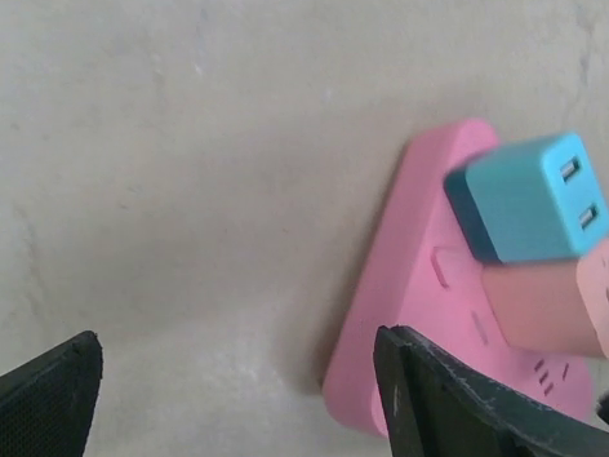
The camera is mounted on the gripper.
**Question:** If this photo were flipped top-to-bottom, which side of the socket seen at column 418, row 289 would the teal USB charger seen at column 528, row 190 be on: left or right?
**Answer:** Right

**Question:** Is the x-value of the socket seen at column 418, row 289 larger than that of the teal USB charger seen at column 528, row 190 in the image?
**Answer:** No

